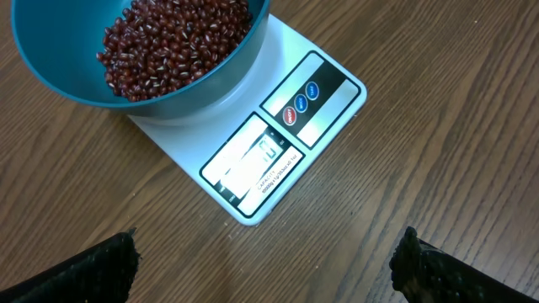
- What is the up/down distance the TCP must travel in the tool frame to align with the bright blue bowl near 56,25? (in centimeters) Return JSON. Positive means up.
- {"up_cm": 6.8}
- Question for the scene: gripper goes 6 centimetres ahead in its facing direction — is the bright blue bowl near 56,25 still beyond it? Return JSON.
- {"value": true}
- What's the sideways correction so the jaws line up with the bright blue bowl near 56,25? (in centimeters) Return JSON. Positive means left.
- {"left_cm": 15.2}
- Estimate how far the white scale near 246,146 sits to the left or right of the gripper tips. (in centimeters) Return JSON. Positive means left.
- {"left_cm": 1.9}
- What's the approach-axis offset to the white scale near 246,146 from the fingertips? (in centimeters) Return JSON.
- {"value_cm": 13.0}
